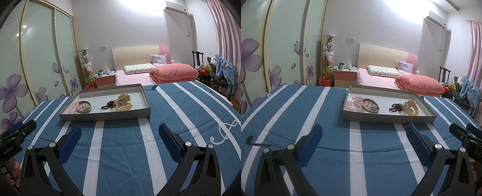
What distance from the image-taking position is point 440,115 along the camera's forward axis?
356 mm

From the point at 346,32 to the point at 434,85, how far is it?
1995 millimetres

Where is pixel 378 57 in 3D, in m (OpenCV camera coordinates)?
(0.383, -0.909, 2.128)

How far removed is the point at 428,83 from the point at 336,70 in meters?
1.655

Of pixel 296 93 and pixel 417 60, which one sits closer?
pixel 296 93

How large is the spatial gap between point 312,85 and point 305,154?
2.075 meters

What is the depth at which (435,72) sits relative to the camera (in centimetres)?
241.4

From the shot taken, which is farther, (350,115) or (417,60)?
(417,60)

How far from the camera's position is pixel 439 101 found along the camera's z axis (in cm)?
50.2

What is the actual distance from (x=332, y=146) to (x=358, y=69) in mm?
2049

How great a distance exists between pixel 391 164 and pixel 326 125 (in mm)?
191

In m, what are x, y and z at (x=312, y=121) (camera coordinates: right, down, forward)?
(-0.141, 0.069, 0.264)

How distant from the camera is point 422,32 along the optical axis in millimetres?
1909

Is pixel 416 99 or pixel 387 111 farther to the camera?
pixel 416 99

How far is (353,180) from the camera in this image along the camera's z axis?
0.464 feet

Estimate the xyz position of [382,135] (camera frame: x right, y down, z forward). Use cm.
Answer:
(5.3, 10.0, 25.1)

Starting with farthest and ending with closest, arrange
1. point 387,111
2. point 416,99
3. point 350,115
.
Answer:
point 416,99 > point 387,111 > point 350,115

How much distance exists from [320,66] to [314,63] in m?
0.259

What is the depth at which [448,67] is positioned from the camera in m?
2.097

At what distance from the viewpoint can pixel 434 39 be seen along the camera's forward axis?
1.981m

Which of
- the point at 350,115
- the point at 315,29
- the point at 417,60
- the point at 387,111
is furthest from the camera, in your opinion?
the point at 417,60

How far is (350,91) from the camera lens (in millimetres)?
453

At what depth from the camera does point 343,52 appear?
2.095 m
